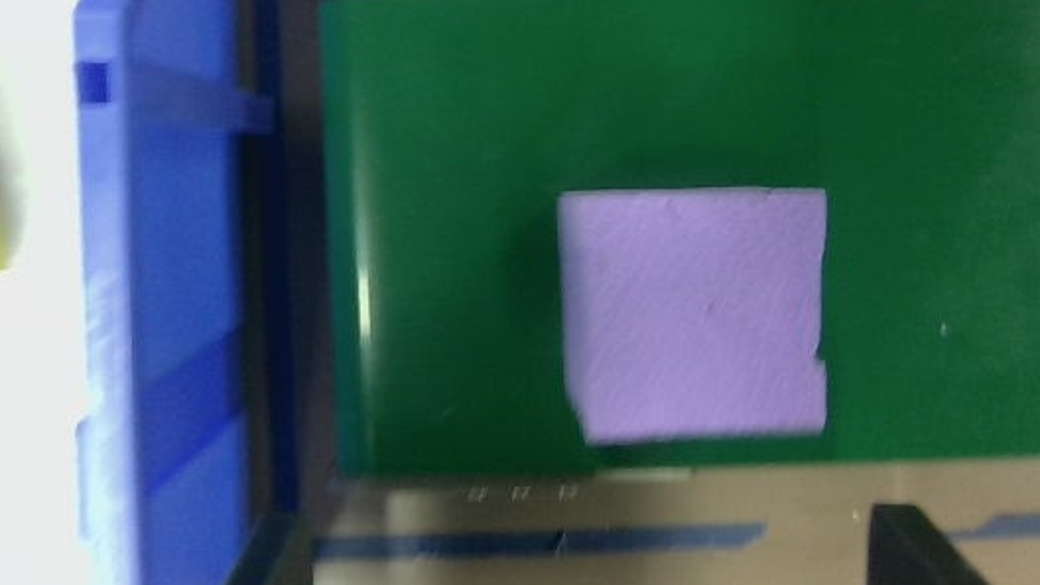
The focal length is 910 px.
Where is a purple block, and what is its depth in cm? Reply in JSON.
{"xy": [692, 286], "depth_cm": 27.9}
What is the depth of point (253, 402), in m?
0.38
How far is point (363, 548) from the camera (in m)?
0.38
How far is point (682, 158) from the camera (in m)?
0.29
